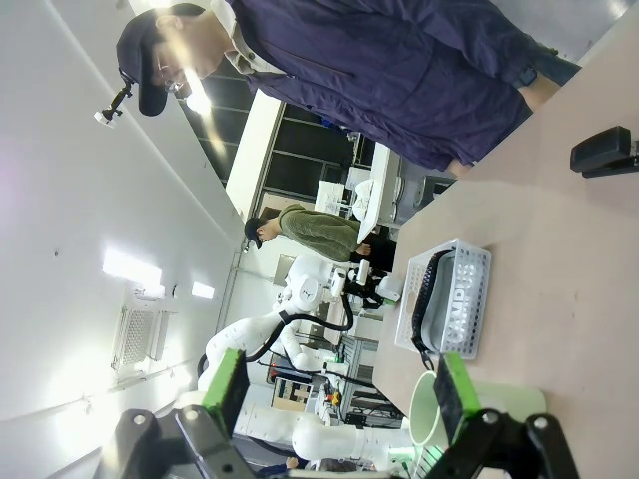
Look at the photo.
[INFO] sensor-to-point x=73, y=424 distance: 1.89 m
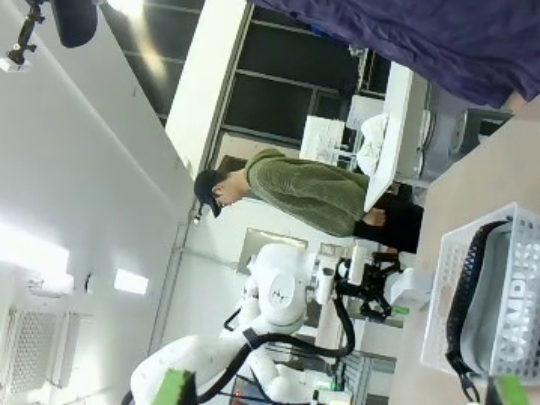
[INFO] sensor-to-point x=137, y=39 distance: 5.01 m
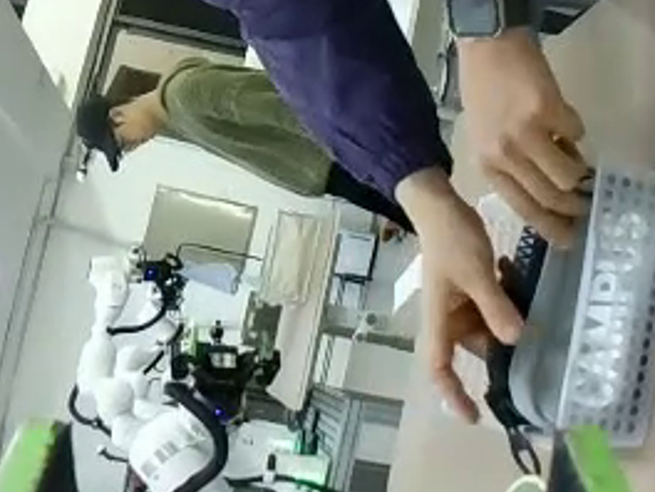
[INFO] sensor-to-point x=60, y=70 distance: 5.12 m
